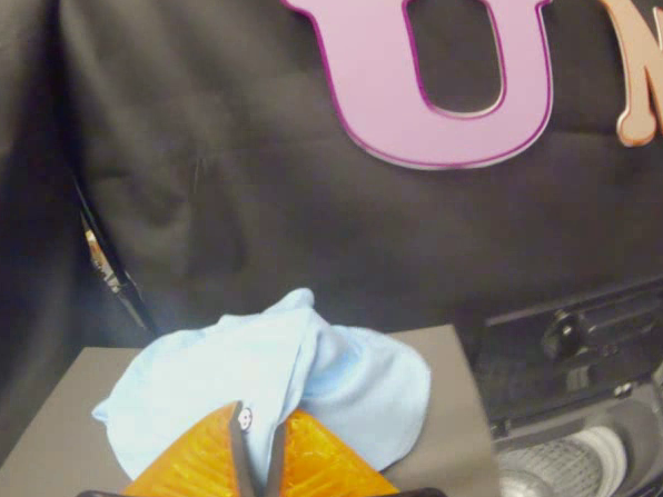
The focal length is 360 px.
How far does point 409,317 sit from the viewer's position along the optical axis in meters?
0.57

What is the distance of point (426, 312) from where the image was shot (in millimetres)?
568

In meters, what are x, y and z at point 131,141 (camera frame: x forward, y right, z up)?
(0.425, -0.266, 0.173)

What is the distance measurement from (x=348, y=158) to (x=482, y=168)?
0.18 metres

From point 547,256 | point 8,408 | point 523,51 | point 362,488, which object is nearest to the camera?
point 362,488

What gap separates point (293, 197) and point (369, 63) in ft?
0.73

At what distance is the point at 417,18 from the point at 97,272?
0.56 metres

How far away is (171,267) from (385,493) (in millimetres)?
494

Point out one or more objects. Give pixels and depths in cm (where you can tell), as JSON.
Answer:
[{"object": "light blue cloth", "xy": [271, 380]}, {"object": "open washer", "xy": [576, 469]}, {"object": "grey table", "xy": [37, 480], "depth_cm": 15.8}]

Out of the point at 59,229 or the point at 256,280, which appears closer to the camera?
the point at 59,229

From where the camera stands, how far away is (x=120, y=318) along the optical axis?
1.476ft

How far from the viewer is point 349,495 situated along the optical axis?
0.250ft

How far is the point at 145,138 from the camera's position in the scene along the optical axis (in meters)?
0.43

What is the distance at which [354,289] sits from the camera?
0.55m

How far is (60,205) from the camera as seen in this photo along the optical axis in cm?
36.8

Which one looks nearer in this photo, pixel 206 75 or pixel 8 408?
pixel 8 408

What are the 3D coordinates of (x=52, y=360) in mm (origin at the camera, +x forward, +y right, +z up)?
(319, -323, -153)

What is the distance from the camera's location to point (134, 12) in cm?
33.8
